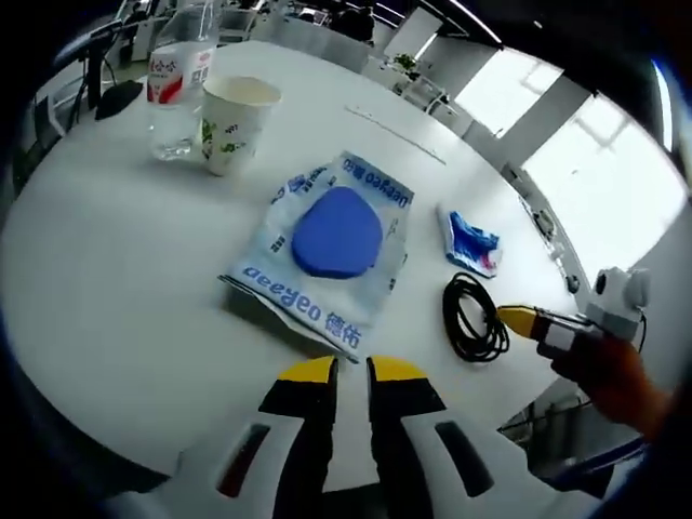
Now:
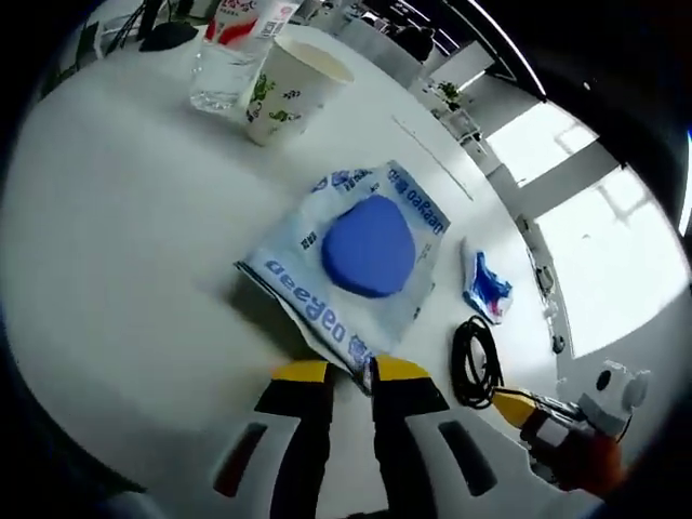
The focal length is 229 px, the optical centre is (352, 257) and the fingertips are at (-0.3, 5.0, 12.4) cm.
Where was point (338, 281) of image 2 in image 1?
[311, 271]
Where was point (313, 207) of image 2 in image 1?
[276, 215]
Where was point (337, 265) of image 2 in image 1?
[307, 258]
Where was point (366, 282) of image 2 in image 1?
[335, 267]
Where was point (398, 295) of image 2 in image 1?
[371, 271]
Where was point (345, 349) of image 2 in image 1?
[322, 326]
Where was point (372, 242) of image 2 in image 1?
[336, 231]
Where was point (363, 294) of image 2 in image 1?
[336, 277]
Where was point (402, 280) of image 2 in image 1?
[373, 257]
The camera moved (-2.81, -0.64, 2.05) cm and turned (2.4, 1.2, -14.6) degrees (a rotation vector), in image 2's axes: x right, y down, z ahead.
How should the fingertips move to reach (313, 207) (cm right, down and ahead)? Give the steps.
Match in image 1: (276, 215)
Lens distortion: too large to triangulate
Depth by eye ≈ 15.4 cm
Right of the camera ≈ -2.7 cm
Down from the camera ≈ -3.5 cm
From the fingertips = (right, down, depth) − fingertips = (-2.7, -3.5, 15.4) − (-0.3, 5.0, 12.4) = (-2.4, -8.5, 3.0) cm
Would the fingertips close on that exact spot? no
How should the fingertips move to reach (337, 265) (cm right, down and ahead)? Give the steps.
Match in image 1: (307, 258)
Lens distortion: small
Without the rotation = (307, 258) rotated by (-2.4, -1.2, 14.6) degrees = (302, 255)
Shift in x = 302 − 337 = -35 px
Pixels from centre = 302 − 352 = -50 px
Depth = (focal length × move right − pixels from centre × move ahead) / shift = (229 × (-2.81) − (-50) × 2.05) / (-35) = (-643.49 − (-102.5)) / (-35) = -540.99 / (-35) = 15.5 cm
Right of the camera = (x − centre x) × depth / focal length = (337 − 352) × 15.5 / 229 = -1.0 cm
Down from the camera = (y − centre y) × depth / focal length = (265 − 257) × 15.5 / 229 = 0.5 cm
From the fingertips = (right, down, depth) − fingertips = (-1.0, 0.5, 15.5) − (-0.3, 5.0, 12.4) = (-0.7, -4.5, 3.1) cm
Would the fingertips close on that exact spot? no
